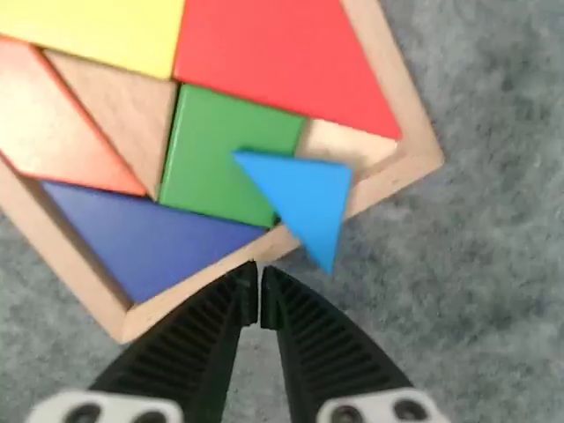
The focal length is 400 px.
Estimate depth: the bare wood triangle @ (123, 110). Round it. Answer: Maybe 12 cm.
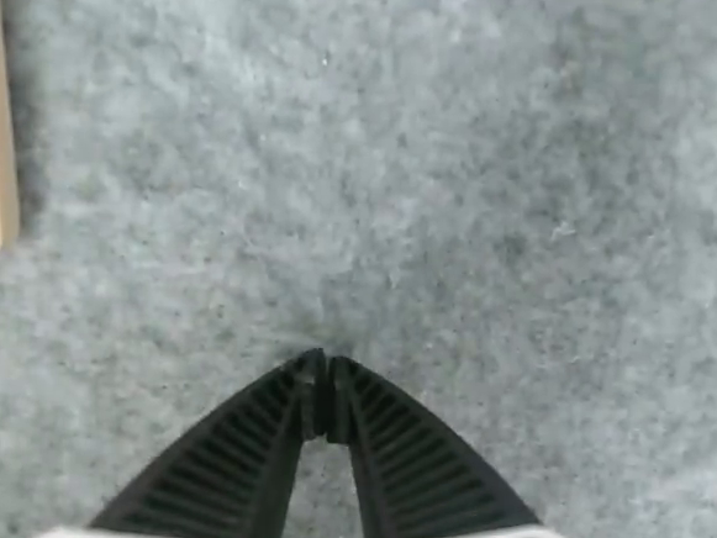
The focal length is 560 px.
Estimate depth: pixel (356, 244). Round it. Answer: Maybe 12 cm.
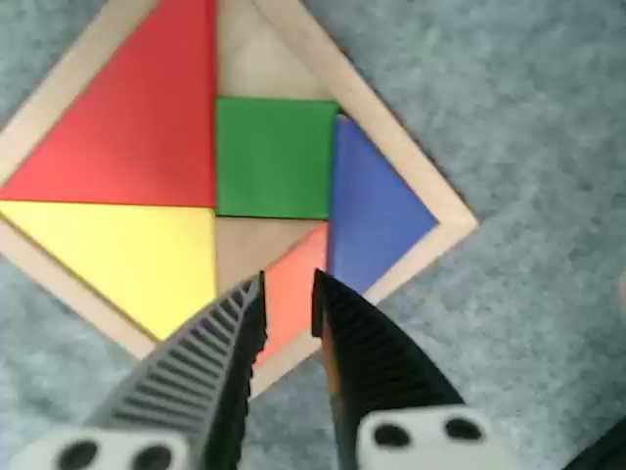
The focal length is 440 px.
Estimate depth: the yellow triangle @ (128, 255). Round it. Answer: Maybe 15 cm.
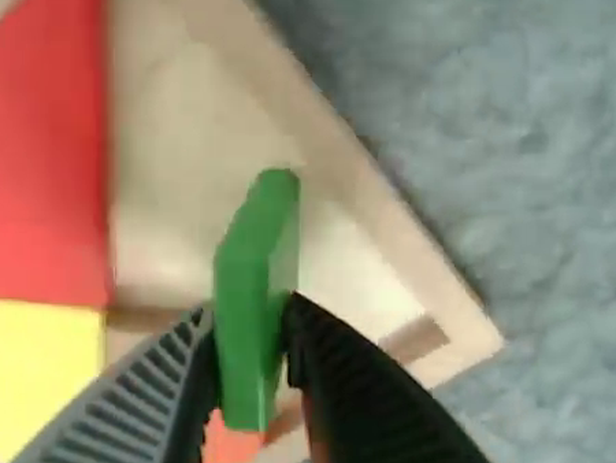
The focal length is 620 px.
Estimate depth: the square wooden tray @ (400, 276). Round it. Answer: Maybe 13 cm.
